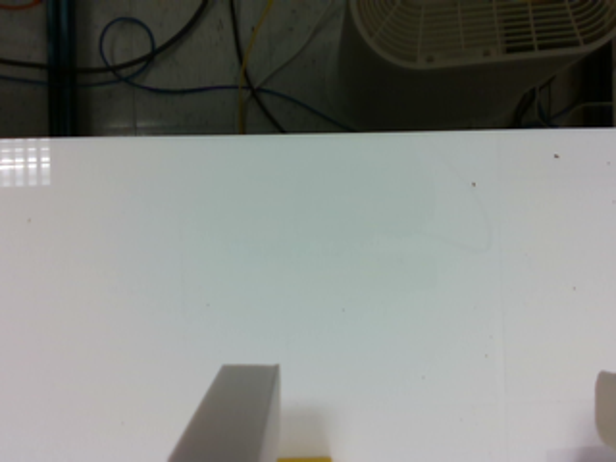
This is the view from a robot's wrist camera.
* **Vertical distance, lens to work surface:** 32 cm.
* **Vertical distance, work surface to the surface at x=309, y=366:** 0 cm.
